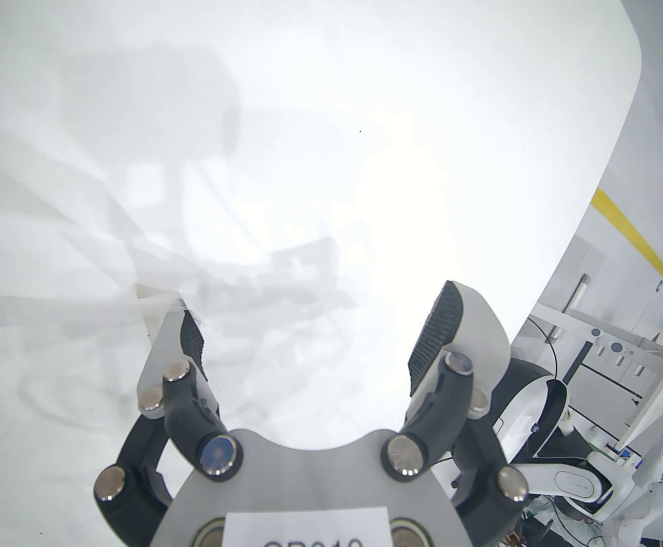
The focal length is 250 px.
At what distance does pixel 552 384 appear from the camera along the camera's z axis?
1.072 m

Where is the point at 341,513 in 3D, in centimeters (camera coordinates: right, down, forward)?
(0.4, 5.3, 5.4)

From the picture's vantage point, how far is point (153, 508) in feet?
0.212

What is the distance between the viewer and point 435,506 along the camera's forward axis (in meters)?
0.057

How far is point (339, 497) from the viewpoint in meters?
0.057

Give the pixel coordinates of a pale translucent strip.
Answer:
[103, 306]

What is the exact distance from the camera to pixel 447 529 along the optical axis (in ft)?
0.180

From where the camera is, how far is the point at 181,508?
2.21 inches

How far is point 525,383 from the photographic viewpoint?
1.013 m

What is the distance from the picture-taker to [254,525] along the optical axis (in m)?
0.052
